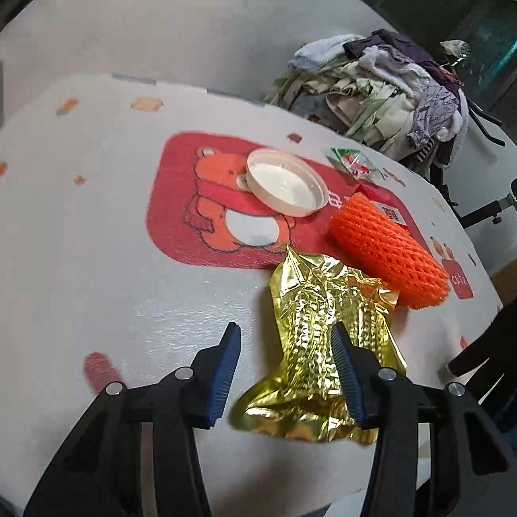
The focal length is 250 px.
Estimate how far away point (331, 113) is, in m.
0.705
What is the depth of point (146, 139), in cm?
19.7
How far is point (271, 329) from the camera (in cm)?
15.7
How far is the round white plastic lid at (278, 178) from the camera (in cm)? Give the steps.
Physical span ≈ 9.0 cm
Edge pixels: (247, 157), (321, 208)
Span in the image = √((321 − 247)² + (208 − 157)²) = 90 px
Depth = focal length × physical span ÷ span in the image = 250 × 9.0 ÷ 90 = 25.0 cm
